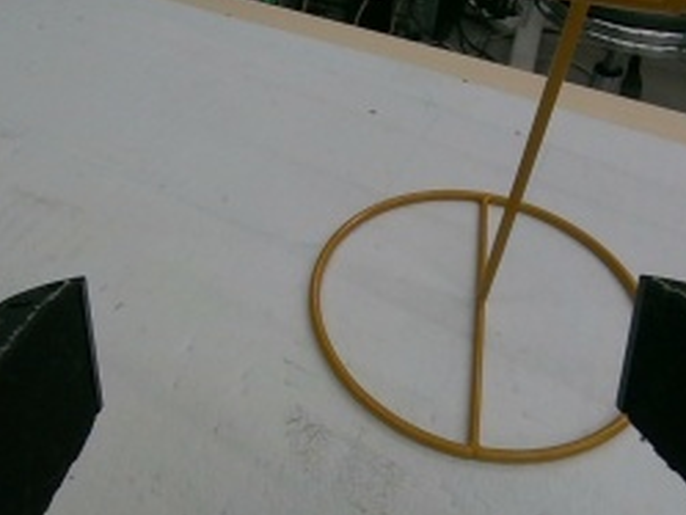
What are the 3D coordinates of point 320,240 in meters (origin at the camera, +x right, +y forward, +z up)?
(-0.012, 0.303, 0.008)

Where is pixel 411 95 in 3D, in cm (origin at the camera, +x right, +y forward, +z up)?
(4.4, 40.4, 10.7)

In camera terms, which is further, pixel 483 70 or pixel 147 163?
pixel 483 70

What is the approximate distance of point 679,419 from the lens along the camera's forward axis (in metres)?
0.09

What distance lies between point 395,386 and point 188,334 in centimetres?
9.2

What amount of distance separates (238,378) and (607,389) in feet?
0.50

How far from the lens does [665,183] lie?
35.3cm

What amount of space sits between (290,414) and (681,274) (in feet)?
0.67

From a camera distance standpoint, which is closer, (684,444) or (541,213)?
(684,444)

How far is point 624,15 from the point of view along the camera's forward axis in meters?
0.90

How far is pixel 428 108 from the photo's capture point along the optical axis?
392 millimetres

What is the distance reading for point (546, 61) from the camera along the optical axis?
165.0cm

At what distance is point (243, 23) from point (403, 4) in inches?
50.07

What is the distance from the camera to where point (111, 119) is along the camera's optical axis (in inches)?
14.52

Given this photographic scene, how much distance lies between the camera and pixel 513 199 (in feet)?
0.78

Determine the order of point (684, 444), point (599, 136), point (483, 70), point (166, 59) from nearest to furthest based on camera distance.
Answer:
point (684, 444) < point (599, 136) < point (166, 59) < point (483, 70)

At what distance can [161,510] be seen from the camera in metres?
0.20

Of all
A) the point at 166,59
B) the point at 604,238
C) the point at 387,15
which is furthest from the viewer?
the point at 387,15

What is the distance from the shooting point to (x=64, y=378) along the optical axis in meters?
0.08

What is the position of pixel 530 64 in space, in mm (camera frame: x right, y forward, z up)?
(469, 1566, 487)

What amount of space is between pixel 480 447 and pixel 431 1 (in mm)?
1573

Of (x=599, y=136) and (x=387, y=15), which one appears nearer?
(x=599, y=136)

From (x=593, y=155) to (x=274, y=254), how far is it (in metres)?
0.20
